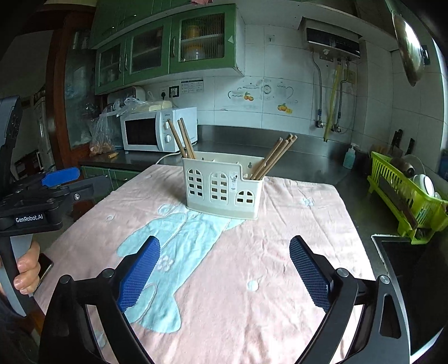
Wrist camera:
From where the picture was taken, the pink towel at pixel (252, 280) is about 27.6 cm away.
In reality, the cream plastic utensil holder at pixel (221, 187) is 18.9 cm wide.
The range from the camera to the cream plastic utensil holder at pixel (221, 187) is 40.0 cm.
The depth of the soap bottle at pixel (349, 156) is 82.9 cm.
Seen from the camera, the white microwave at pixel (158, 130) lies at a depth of 86.7 cm.
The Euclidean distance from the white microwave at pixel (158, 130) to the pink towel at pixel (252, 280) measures 87.4 cm.
